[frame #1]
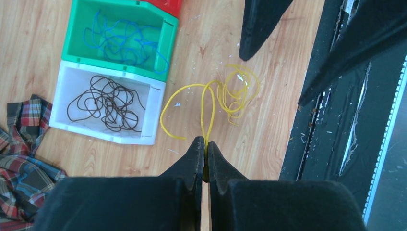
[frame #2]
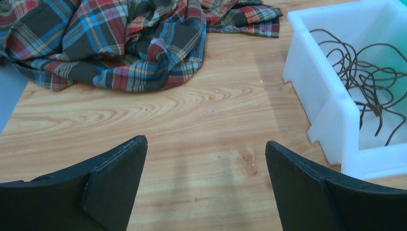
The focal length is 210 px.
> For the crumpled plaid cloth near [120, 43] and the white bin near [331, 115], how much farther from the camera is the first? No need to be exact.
106 mm.
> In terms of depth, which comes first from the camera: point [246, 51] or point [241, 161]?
Point [241, 161].
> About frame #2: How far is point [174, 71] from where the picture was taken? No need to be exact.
285 mm.
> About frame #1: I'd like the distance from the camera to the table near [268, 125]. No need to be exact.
395 mm.
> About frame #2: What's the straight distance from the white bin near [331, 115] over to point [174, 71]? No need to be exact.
196 mm.
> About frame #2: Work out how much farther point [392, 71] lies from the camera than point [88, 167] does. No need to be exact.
146 mm.
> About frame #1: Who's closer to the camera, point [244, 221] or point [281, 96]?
Point [244, 221].
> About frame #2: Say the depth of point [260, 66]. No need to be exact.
298 mm.
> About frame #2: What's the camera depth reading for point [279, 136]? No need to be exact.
236 mm.
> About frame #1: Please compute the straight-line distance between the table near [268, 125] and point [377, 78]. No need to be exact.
208 mm.
